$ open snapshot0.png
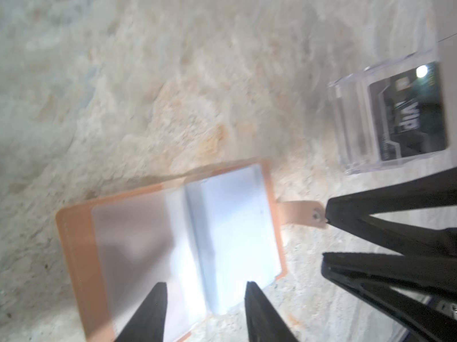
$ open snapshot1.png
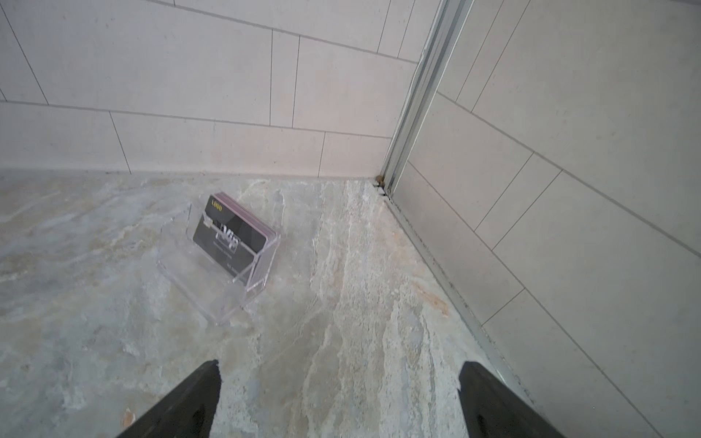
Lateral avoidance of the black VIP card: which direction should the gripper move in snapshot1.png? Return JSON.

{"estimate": "right"}

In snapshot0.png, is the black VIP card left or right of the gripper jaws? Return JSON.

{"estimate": "right"}

